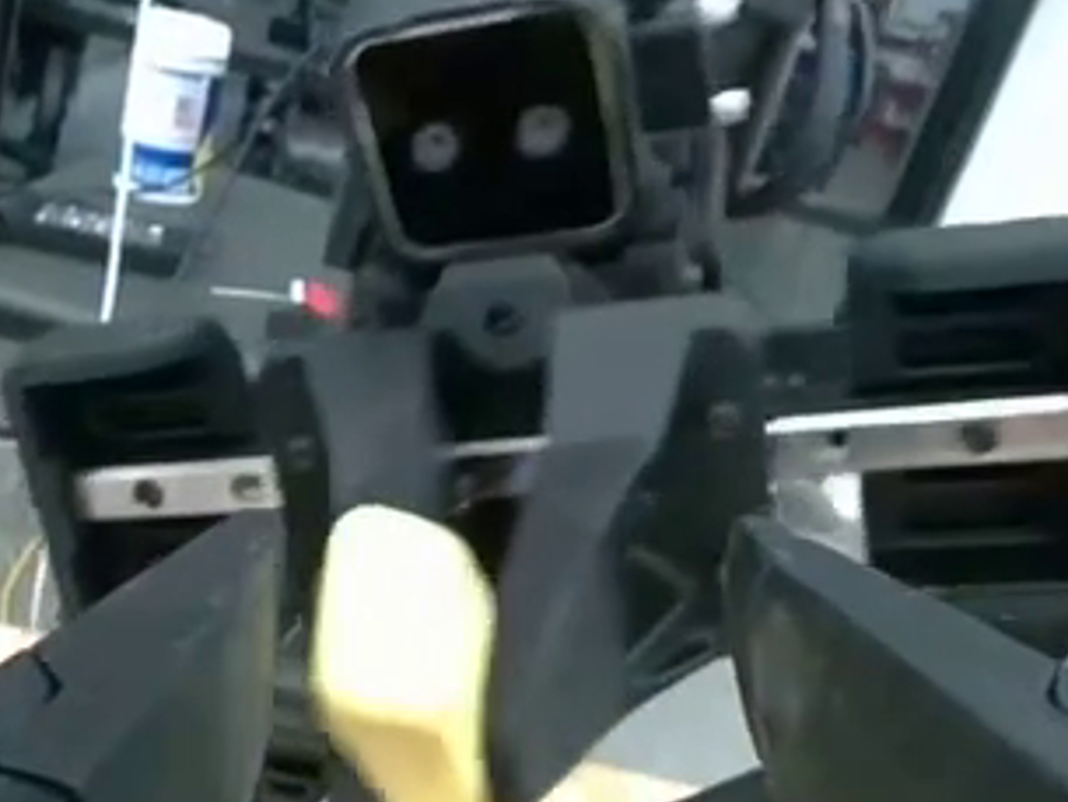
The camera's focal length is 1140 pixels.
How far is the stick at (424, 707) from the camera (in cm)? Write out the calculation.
Actual size: about 1.8 cm
Edges: (328, 728), (486, 695)
Apparent size = sqrt((486 - 328)^2 + (728 - 695)^2) = 161 px
Depth = focal length * actual size / apparent size = 1140 * 1.8 / 161 = 12.7 cm
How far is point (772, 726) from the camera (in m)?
0.10
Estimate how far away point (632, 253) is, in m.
0.20
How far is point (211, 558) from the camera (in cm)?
9.3
